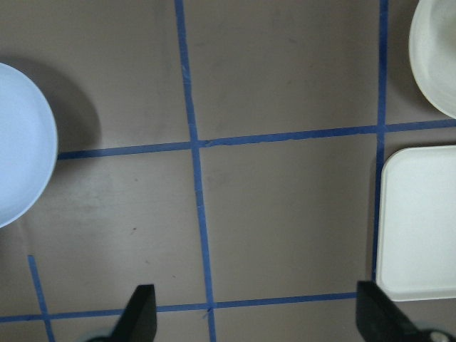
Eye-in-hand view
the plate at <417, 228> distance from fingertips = 38.2 cm.
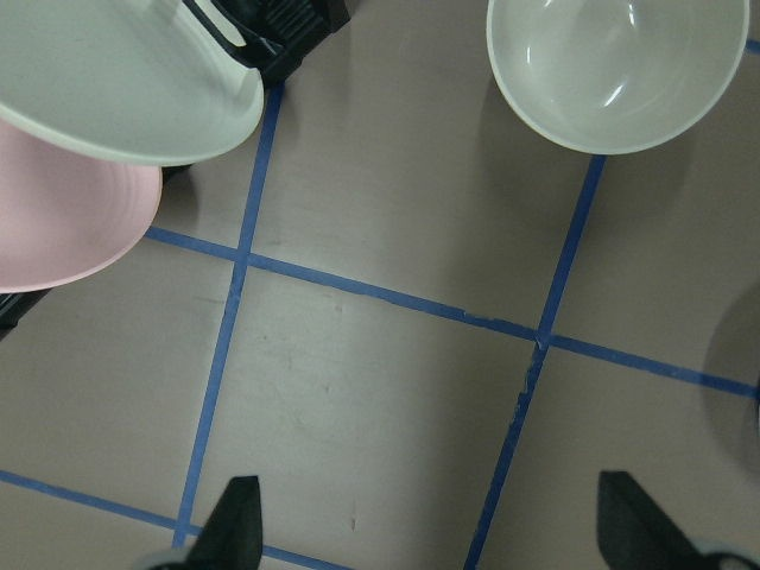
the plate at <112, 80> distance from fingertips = 28.9 cm.
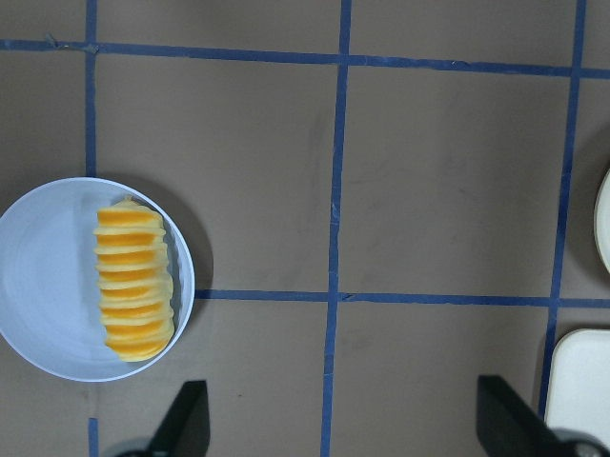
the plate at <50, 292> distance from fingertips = 40.2 cm.
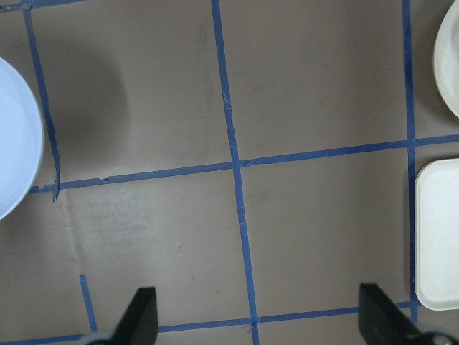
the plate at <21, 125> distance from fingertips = 42.0 cm.
